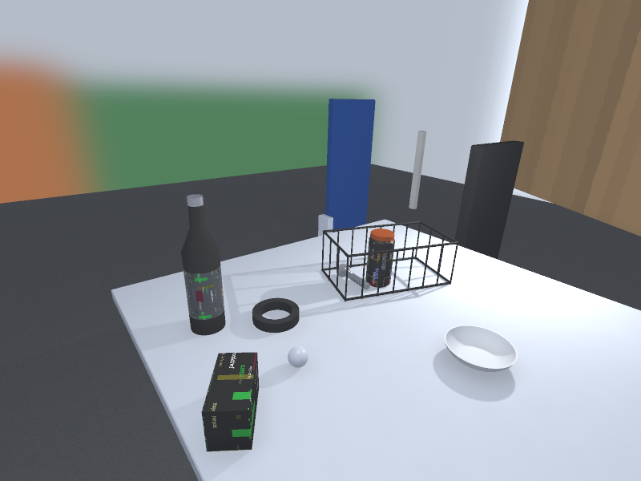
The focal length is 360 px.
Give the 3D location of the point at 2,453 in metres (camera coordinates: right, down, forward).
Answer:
(-1.065, 0.712, 1.216)

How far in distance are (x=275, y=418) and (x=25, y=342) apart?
1.778 metres

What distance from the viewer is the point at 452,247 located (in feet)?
4.250

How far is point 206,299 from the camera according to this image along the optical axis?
2.494 feet

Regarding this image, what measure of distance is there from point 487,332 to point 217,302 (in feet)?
1.918

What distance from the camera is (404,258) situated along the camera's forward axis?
1.177 metres

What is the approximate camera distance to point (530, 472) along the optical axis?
0.519m

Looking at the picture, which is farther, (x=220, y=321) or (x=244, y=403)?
(x=220, y=321)

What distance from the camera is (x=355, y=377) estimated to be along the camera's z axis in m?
0.684

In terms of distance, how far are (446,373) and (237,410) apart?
408 millimetres

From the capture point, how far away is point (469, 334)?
792mm

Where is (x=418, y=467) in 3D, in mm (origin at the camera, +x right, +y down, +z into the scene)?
(141, 326, 521)

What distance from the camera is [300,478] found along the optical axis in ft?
1.646

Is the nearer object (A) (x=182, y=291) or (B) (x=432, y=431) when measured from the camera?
(B) (x=432, y=431)

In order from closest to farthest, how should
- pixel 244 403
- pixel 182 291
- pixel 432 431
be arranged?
pixel 244 403
pixel 432 431
pixel 182 291

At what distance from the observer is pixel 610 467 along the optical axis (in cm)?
52.9

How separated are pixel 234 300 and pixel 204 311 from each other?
0.528 feet

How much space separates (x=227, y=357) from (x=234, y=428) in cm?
11.9

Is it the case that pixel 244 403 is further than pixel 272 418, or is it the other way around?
pixel 272 418

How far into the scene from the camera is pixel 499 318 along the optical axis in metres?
0.881

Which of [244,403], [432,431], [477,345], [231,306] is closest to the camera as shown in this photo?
[244,403]

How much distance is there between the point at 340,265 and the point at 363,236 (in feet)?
1.135

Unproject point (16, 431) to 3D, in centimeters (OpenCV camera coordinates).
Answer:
(-108.2, 68.0, 129.3)
